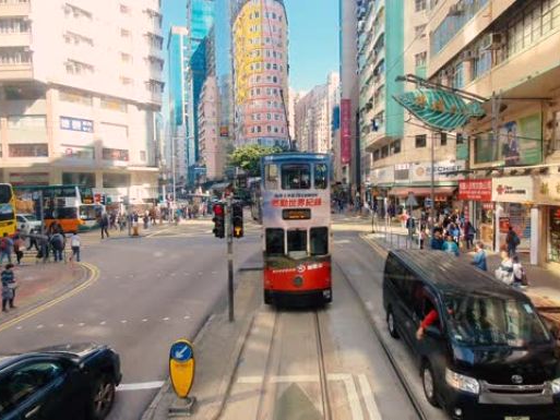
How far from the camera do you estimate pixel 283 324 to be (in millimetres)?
11483

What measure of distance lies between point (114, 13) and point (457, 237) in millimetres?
56423

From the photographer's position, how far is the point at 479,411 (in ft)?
18.7

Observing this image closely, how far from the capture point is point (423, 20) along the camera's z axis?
138 ft

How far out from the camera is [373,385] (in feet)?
25.1

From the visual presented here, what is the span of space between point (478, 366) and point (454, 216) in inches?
957

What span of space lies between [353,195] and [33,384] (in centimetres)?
7203

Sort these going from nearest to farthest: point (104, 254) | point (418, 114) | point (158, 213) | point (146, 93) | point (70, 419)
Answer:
point (70, 419)
point (418, 114)
point (104, 254)
point (158, 213)
point (146, 93)

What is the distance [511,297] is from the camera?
683 centimetres

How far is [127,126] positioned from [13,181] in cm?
1536

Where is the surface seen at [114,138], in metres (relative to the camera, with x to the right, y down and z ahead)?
(-21.74, -9.48, 59.91)

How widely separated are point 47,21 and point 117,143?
1586cm

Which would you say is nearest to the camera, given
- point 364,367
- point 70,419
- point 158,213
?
point 70,419

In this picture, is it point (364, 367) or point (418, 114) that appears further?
point (418, 114)

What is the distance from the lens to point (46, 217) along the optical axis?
119ft

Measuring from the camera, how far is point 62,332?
1163 centimetres

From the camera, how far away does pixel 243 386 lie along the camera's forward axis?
7.87m

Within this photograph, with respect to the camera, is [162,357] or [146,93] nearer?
[162,357]

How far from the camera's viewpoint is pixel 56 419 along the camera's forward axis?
5.67m

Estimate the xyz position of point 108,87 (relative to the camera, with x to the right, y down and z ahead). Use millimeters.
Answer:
(-21973, -15743, 58670)

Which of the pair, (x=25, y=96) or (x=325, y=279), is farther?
(x=25, y=96)

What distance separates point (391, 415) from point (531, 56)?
605 inches

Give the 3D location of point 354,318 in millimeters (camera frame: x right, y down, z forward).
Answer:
(1998, 2897, 11825)
